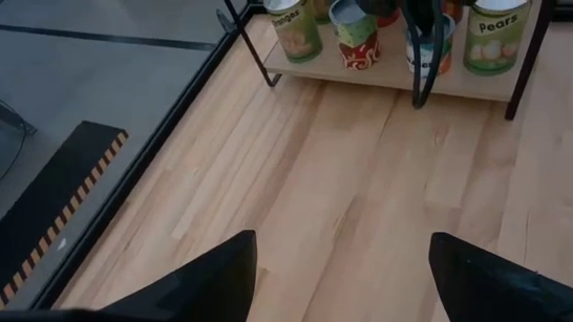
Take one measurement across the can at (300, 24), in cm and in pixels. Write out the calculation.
Physical span ≈ 6.2 cm
Edge pixels: (277, 34), (314, 19)
Apparent span = √((314 - 277)² + (34 - 19)²) = 40 px
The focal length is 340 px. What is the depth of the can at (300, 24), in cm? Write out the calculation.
Distance = focal length × physical span / apparent span = 340 × 6.2 / 40 = 52.7 cm
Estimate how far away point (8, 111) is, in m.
2.632
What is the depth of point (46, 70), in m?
2.929
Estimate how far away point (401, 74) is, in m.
0.502
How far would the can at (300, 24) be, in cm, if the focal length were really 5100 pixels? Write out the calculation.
Distance = focal length × physical span / apparent span = 5100 × 6.2 / 40 = 790.5 cm
